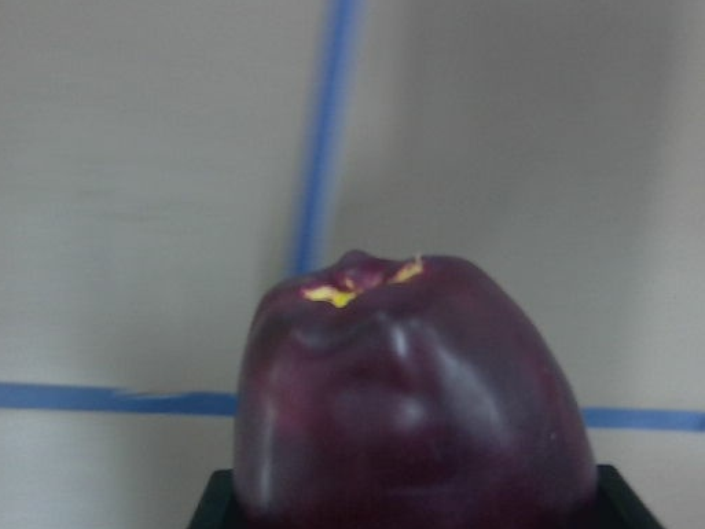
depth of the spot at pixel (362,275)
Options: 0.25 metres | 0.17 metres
0.17 metres
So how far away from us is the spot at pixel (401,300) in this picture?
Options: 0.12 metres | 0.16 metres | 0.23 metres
0.16 metres
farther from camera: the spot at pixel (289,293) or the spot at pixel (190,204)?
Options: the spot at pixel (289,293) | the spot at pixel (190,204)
the spot at pixel (190,204)
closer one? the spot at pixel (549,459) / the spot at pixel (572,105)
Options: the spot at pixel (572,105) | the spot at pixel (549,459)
the spot at pixel (549,459)
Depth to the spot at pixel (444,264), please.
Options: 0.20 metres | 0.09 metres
0.20 metres
